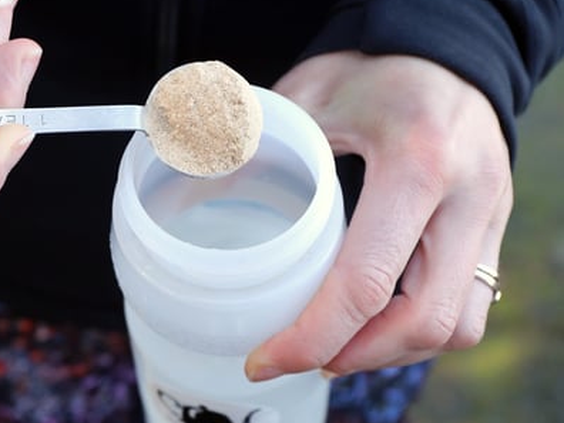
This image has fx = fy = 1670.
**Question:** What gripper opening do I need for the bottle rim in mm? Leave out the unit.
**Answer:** 66

